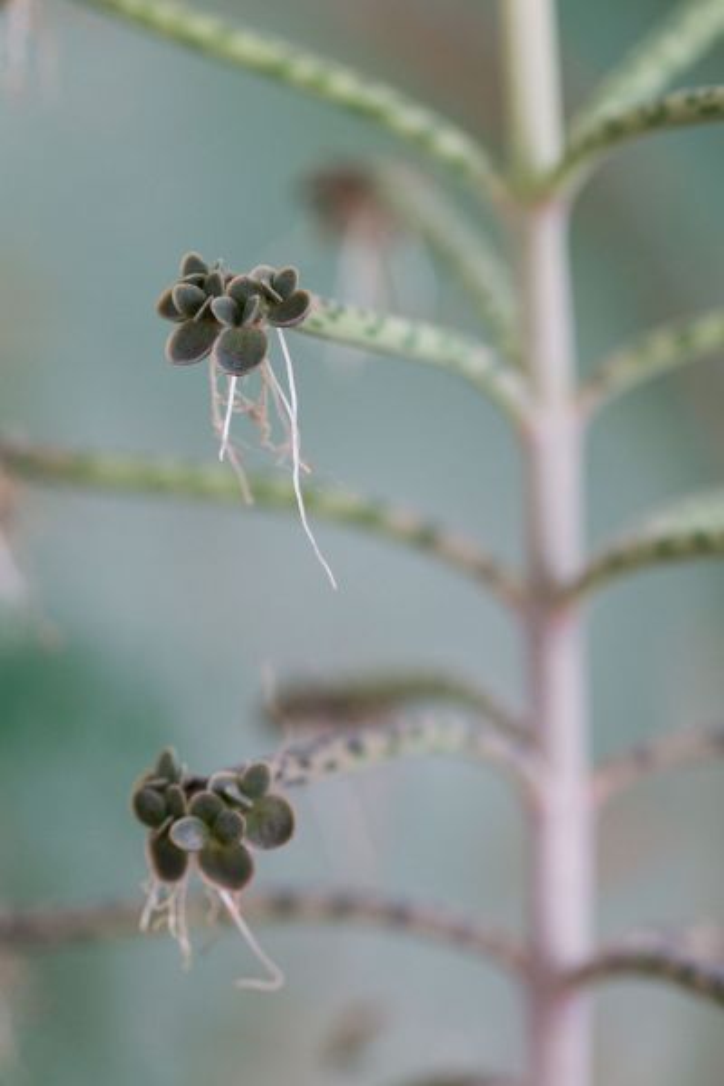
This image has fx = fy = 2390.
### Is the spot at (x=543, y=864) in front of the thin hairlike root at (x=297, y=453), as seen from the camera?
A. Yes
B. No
B. No

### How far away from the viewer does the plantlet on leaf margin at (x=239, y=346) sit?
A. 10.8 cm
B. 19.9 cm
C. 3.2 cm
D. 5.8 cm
B. 19.9 cm

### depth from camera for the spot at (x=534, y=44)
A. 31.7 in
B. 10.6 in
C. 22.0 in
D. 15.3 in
B. 10.6 in

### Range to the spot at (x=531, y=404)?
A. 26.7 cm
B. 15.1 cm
A. 26.7 cm

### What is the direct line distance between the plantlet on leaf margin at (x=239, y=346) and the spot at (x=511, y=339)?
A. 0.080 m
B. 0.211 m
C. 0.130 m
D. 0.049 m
A. 0.080 m

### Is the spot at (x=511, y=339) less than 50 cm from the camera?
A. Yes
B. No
A. Yes

